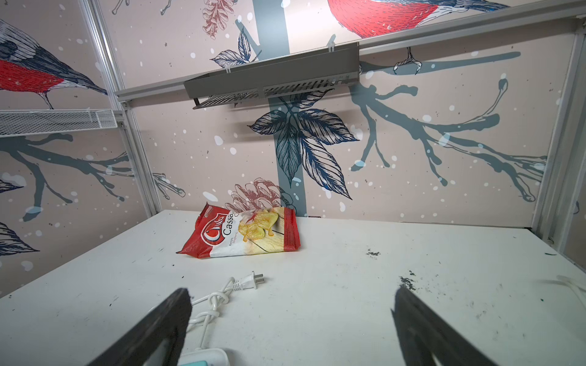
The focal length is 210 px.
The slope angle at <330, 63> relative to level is 73°.
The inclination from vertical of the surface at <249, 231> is 67°.
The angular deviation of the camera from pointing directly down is 72°.
